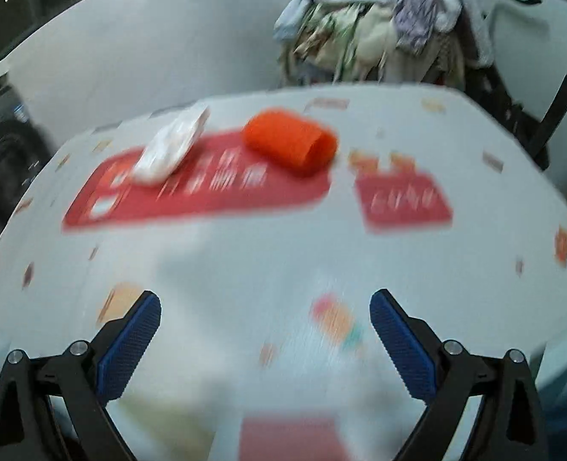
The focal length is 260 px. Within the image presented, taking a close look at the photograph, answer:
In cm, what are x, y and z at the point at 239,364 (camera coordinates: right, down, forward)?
(-3.1, 9.8, 17.2)

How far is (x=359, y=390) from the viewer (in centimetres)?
15.0

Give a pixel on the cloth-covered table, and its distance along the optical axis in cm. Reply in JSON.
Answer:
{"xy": [266, 255], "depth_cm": 23.2}

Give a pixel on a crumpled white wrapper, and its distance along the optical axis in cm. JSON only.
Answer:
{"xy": [173, 144], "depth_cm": 30.7}

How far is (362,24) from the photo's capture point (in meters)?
0.538

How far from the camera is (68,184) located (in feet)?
1.242

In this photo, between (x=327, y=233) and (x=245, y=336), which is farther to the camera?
(x=327, y=233)

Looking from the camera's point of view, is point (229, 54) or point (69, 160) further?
point (229, 54)

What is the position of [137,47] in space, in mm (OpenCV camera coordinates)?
(-601, -767, 774)

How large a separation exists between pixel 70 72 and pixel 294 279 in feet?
4.260

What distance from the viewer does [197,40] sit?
842 millimetres

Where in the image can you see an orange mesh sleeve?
(290, 141)

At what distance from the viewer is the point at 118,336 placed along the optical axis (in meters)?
0.070

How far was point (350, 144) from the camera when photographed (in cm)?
32.4

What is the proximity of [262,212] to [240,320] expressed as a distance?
0.375 ft

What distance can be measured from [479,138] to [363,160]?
0.227 meters

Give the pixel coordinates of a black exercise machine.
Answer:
(564, 88)

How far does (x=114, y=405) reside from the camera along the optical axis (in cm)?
14.9

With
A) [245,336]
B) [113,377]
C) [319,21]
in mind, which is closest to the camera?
[113,377]

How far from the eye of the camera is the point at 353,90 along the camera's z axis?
17.65 inches

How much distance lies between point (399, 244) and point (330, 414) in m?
0.151
